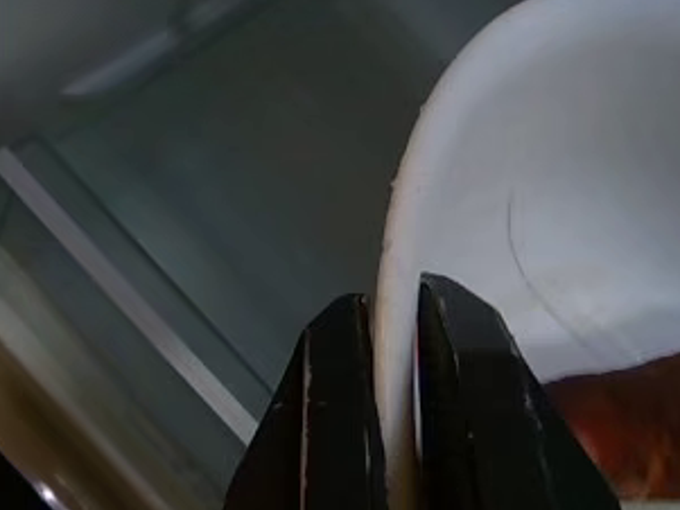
depth of the point at column 202, row 224
[millimetres]
About 479 millimeters
Give the depth of the point at column 168, row 276 relative to the camera. [millimetres]
About 456 millimeters
I want to know how far the point at column 236, row 319 is from the point at column 168, row 276. [millimetres]
About 41 millimeters
Report the depth value at the point at column 211, row 190. [millimetres]
About 488 millimeters
Find how much deeper the point at column 157, row 481 is than the point at column 349, row 488 in this image. [millimetres]
About 542 millimeters
Which sits further from the lens, the point at column 161, row 495 or the point at column 236, row 319?
The point at column 161, row 495
